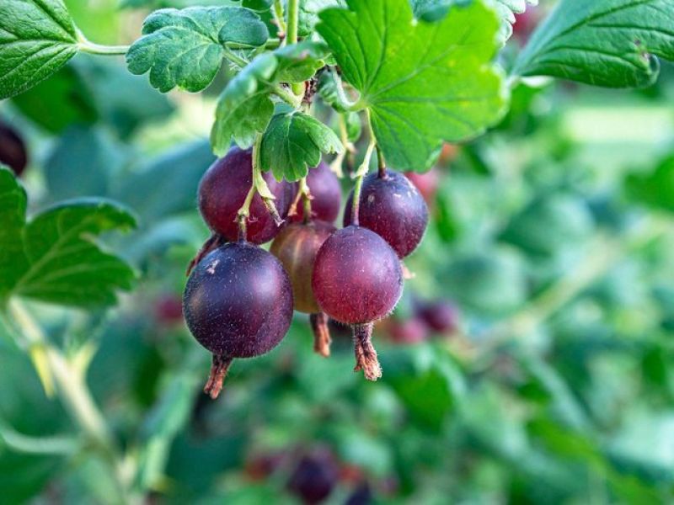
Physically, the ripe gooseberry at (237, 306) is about 2.0 cm in length.
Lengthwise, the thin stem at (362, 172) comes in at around 1.5 cm.
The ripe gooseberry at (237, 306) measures 1.4 cm across.
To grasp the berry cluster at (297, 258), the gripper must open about 3.5 cm.
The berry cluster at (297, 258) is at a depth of 16.6 cm.
